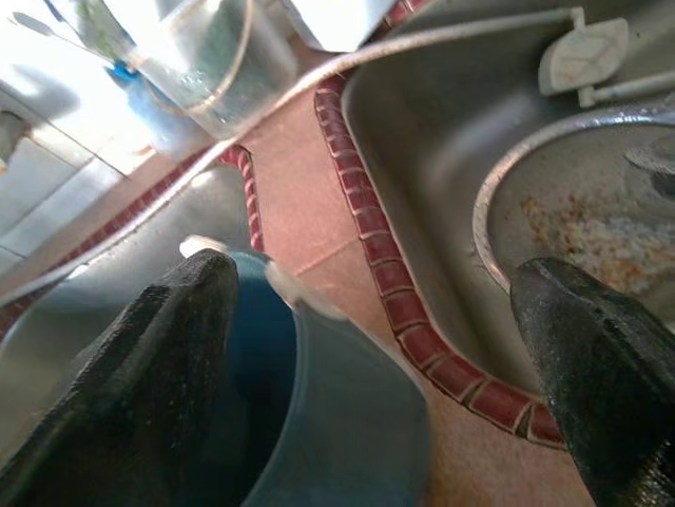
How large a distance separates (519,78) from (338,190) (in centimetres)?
23.7

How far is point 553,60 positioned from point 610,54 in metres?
0.045

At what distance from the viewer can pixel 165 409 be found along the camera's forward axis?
0.211ft

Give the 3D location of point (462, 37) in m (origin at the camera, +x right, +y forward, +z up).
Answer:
(0.101, 0.345, 0.170)

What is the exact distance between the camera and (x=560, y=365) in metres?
0.082

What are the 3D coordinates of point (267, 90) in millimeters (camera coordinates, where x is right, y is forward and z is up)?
(-55, 332, 122)

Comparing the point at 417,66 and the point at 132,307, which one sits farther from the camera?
the point at 417,66

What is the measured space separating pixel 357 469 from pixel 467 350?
0.106 meters

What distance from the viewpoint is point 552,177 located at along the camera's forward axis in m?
0.327

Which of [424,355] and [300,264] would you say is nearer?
[424,355]

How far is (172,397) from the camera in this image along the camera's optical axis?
6.6 cm

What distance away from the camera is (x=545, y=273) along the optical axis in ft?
0.293

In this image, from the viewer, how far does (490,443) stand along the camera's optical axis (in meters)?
0.148

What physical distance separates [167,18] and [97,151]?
22.0cm

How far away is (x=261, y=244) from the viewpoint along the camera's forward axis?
0.929 feet

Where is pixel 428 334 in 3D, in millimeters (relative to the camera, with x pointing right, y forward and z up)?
(40, 187, -39)

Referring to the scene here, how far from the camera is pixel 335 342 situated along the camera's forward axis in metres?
0.108

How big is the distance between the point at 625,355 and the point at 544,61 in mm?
380

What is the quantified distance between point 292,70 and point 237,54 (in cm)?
4.5

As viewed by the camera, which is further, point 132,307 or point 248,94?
point 248,94

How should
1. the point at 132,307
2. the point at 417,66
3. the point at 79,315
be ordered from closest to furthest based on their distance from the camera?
the point at 132,307
the point at 417,66
the point at 79,315

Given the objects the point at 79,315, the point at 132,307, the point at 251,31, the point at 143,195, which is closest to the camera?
the point at 132,307

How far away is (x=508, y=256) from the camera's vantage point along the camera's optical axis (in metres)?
0.305
